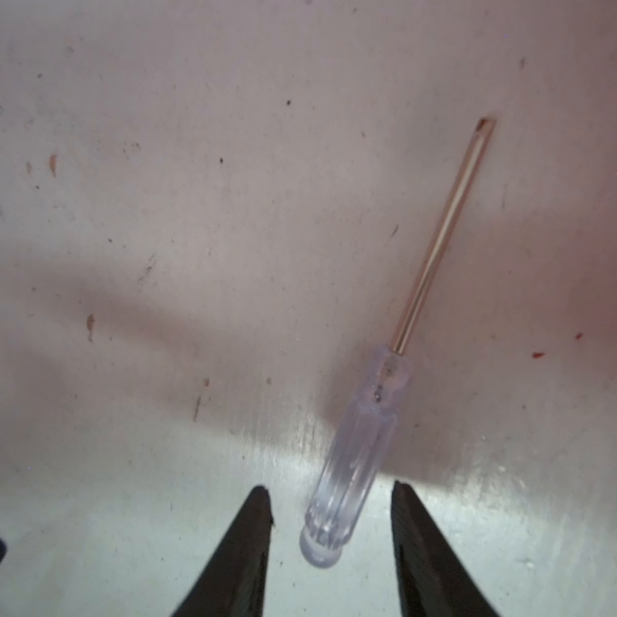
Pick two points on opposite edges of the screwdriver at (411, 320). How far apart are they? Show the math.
Actual span ≈ 15.8 cm
Endpoints: (310, 563), (495, 122)
Span in pixels = √((495 - 310)² + (563 - 122)²) = 478 px
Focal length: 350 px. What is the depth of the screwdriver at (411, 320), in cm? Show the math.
Depth = focal length × actual span / span in pixels = 350 × 15.8 / 478 = 11.6 cm
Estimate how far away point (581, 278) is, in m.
0.104
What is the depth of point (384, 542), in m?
0.125
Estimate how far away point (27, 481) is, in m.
0.159
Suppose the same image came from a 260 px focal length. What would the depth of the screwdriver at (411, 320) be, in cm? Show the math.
Depth = focal length × actual span / span in pixels = 260 × 15.8 / 478 = 8.6 cm
